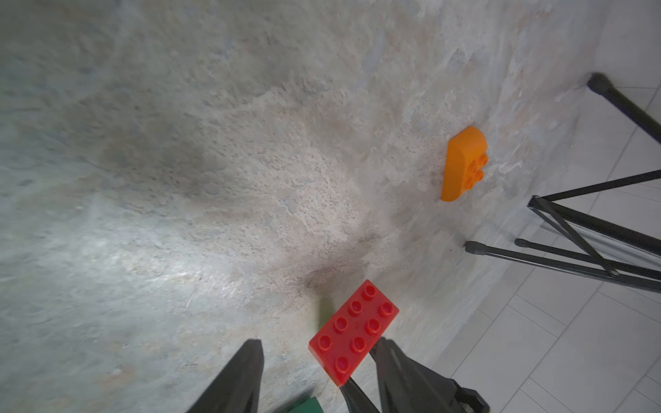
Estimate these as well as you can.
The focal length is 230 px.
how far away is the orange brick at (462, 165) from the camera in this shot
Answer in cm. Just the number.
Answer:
20.1
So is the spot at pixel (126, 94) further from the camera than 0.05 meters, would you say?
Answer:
yes
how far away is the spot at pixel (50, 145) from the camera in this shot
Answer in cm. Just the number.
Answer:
7.5
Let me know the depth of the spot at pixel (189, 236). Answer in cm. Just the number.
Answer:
11.3
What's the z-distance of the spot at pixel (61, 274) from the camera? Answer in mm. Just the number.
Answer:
91
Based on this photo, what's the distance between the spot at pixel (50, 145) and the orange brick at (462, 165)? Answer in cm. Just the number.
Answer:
24.7
